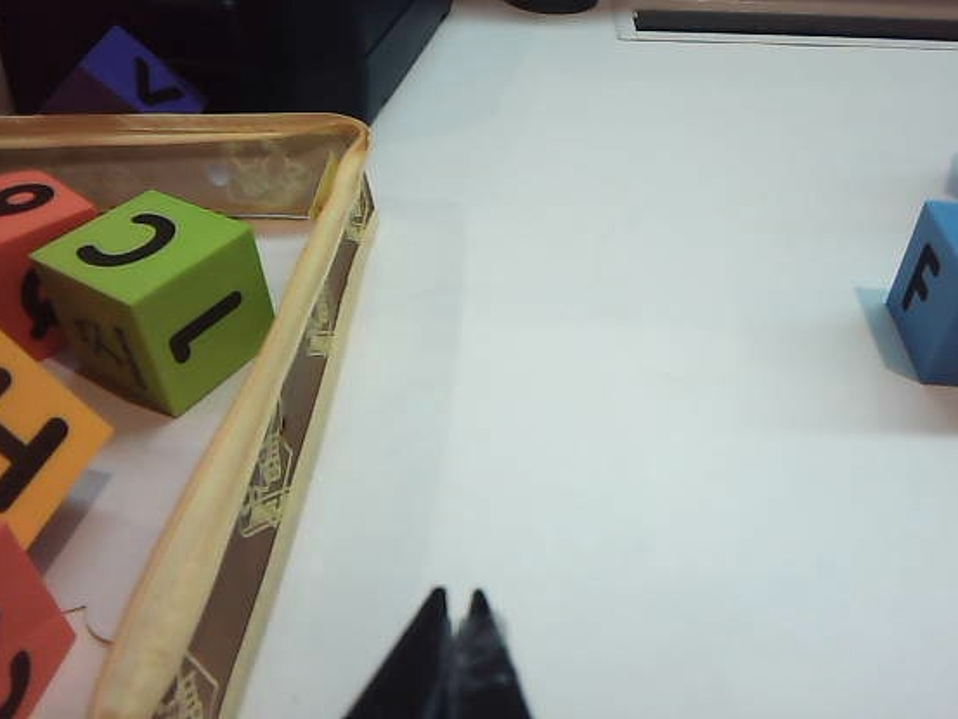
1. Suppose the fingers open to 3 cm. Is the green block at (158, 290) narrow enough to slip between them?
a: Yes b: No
b
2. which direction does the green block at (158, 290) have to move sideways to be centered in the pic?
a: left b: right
b
